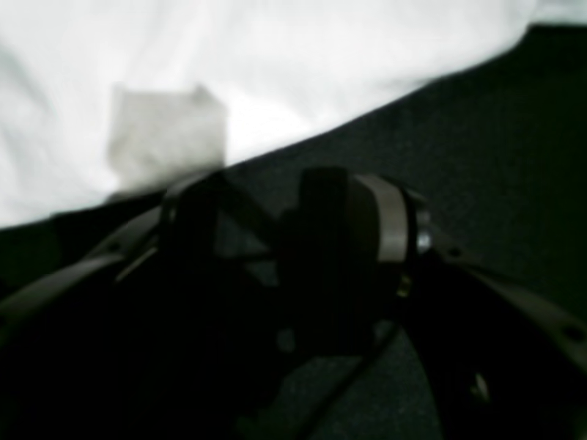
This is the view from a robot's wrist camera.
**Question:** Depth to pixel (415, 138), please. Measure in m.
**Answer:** 0.128 meters.

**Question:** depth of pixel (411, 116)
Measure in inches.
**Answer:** 5.0 inches.

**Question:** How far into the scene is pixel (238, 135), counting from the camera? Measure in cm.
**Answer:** 12.2 centimeters.

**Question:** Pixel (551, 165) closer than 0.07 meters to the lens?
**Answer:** No.

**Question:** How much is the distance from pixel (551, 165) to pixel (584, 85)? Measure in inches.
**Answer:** 1.3 inches.

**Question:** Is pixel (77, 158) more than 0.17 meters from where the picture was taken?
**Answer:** No.

